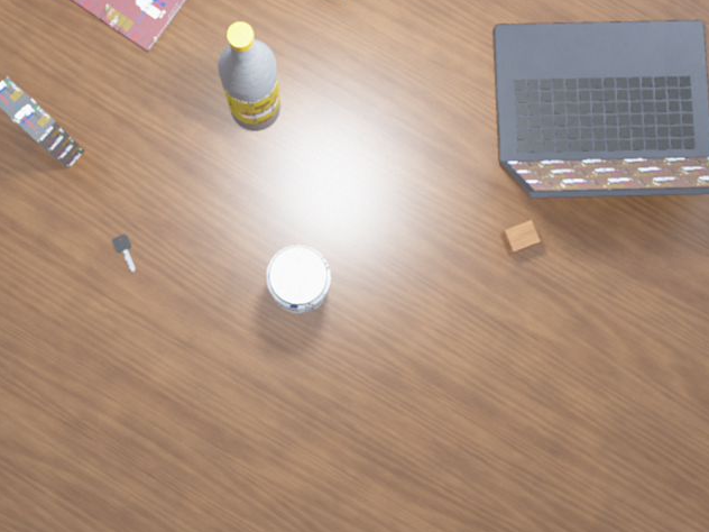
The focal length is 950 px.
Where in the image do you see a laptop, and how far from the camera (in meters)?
[608, 110], 1.430 meters

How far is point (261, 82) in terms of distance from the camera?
1222 mm

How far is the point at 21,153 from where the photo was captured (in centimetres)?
139.7

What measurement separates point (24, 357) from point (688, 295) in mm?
974

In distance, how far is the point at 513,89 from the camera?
142.8 cm

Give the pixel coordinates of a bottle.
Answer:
(249, 80)

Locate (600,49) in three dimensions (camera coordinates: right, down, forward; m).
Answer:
(0.369, -0.324, 1.441)

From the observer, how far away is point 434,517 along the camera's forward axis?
53.63 inches

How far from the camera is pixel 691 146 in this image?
1.43 metres

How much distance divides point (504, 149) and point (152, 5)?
0.57m

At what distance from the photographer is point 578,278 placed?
4.631 ft

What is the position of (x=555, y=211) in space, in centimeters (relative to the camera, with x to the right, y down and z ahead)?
(29.8, -8.1, 142.2)

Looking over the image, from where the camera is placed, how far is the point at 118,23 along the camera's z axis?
4.641ft

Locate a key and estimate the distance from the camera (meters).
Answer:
(123,247), 1.384 meters

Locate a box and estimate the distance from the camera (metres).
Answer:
(36, 122), 1.236 metres

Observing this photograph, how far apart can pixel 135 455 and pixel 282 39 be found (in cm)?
65.1

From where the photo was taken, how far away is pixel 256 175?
140.8 cm

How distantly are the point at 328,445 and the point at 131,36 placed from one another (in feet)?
2.20
